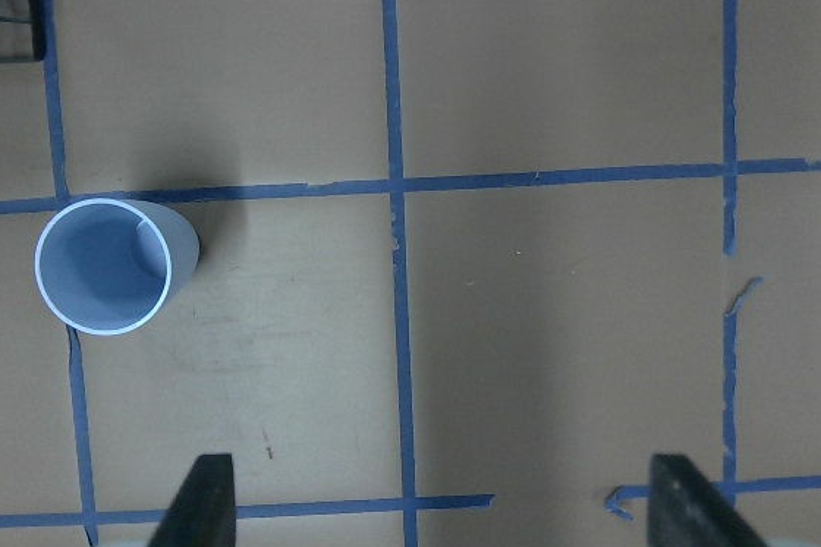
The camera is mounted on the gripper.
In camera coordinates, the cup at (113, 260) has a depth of 19 inches.
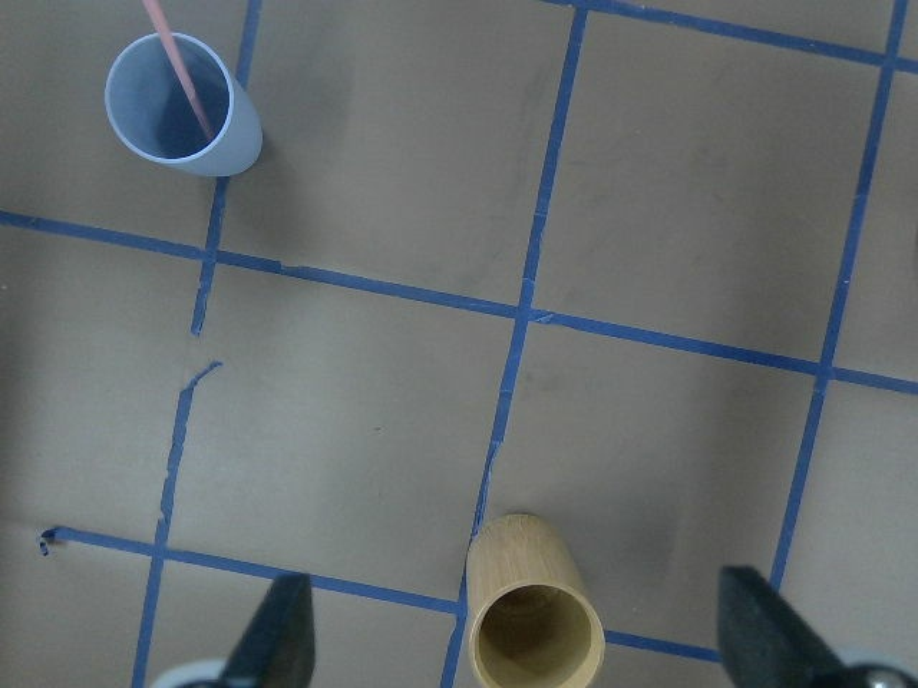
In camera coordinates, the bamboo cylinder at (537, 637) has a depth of 19 inches.
